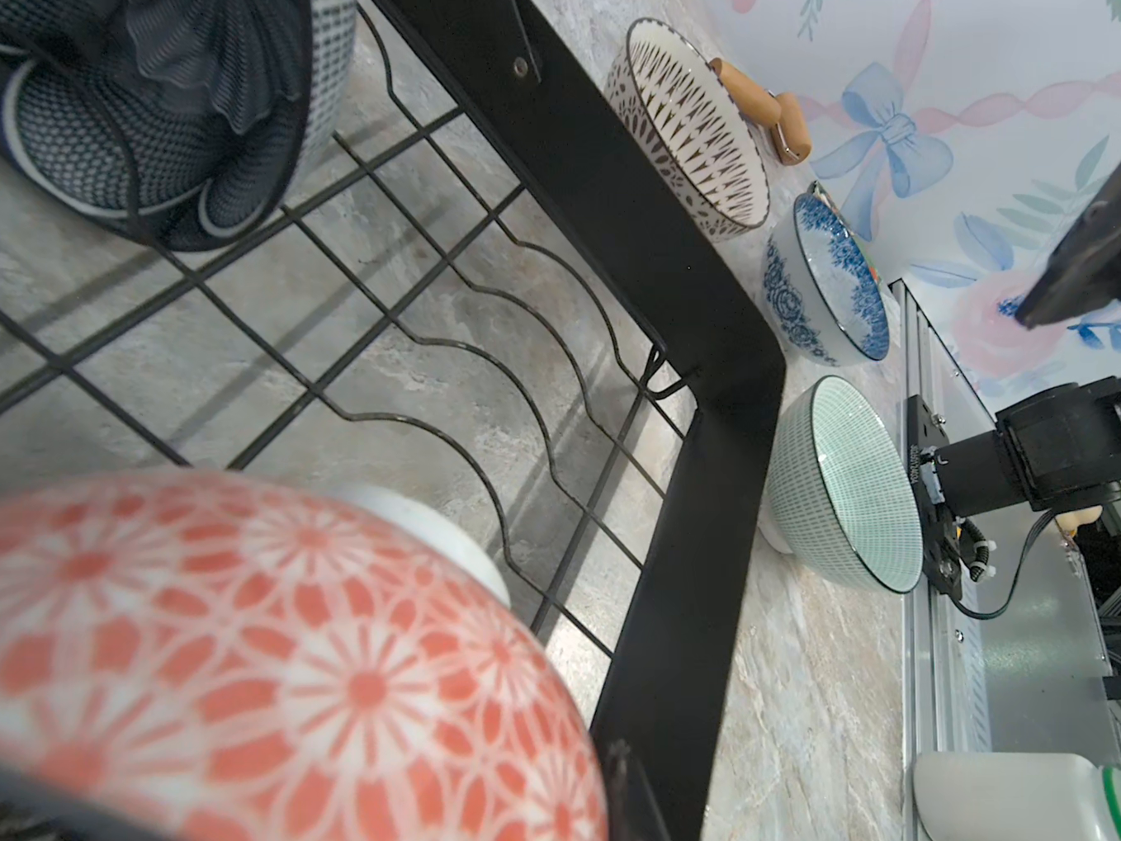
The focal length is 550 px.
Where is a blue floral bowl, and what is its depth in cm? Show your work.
Location: (808, 291)
Edges: (788, 220), (857, 362)
Size in the image = √((857 − 788)² + (362 − 220)²) = 158 px
Real size ≈ 9.5 cm
Depth = focal length × real size / size in the image = 550 × 9.5 / 158 = 33.1 cm
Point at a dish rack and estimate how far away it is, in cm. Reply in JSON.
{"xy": [527, 112], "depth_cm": 22.3}
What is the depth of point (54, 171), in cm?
13.5
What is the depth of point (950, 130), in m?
0.59
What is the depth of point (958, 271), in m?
0.68
